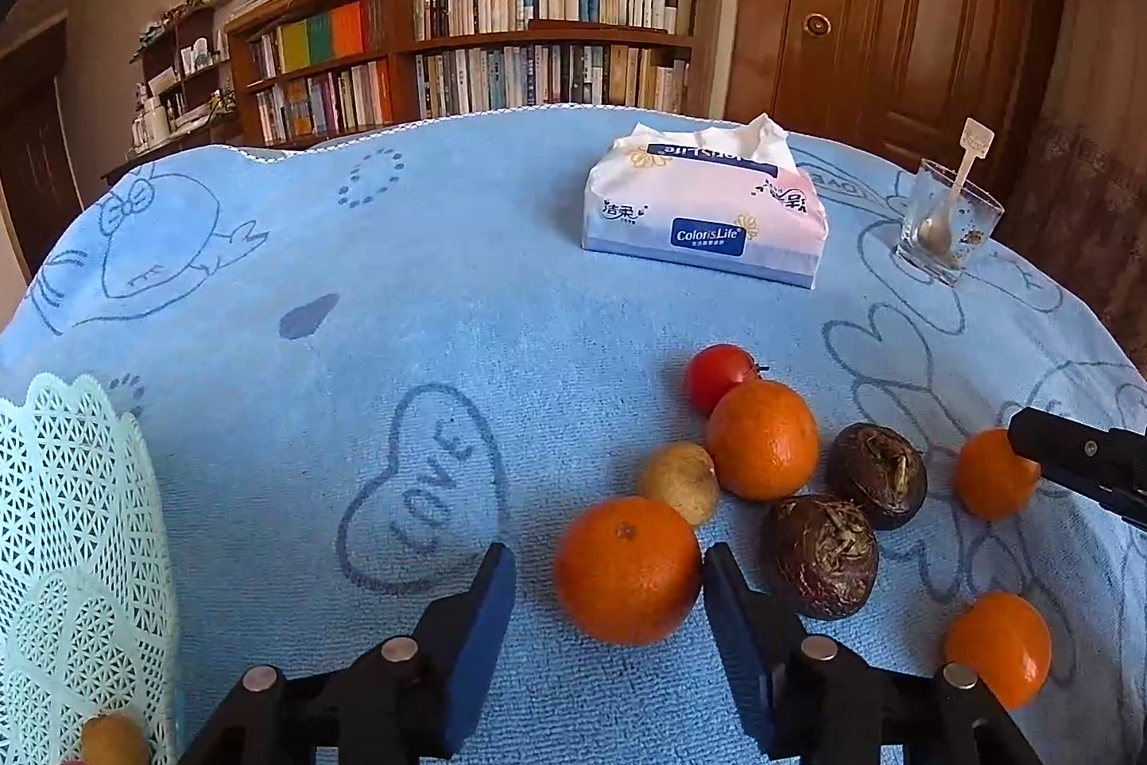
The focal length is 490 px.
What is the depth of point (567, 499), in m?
0.156
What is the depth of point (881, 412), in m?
0.189
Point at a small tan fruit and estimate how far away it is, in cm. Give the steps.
Pixel: (679, 474)
Endpoints: (649, 457), (718, 499)
Span in the image = √((718 - 649)² + (499 - 457)²) = 81 px
Real span ≈ 2.4 cm
Depth = focal length · real span / span in the image = 490 · 2.4 / 81 = 14.5 cm
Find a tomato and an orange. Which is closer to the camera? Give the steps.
Tomato: at (718, 366), depth ≈ 17.2 cm
Orange: at (625, 564), depth ≈ 11.1 cm
Compare the depths: 11.1 < 17.2
Closer: orange
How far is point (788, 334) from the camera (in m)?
0.214
